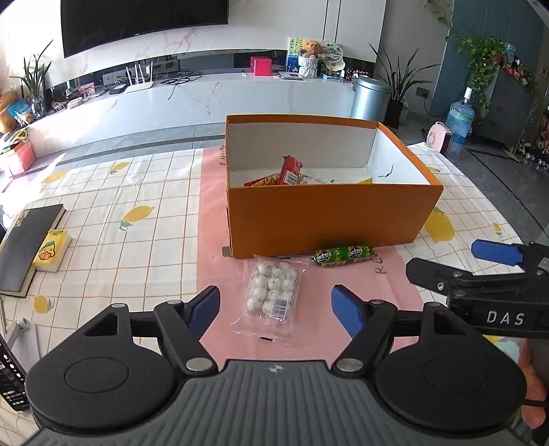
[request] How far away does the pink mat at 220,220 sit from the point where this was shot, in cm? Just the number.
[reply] 38.6
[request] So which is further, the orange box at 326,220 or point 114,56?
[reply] point 114,56
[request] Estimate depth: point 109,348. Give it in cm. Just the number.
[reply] 5.8
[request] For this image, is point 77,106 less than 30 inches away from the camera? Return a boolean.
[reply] False
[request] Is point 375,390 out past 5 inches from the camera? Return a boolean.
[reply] False
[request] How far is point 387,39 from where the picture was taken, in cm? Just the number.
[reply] 151.3
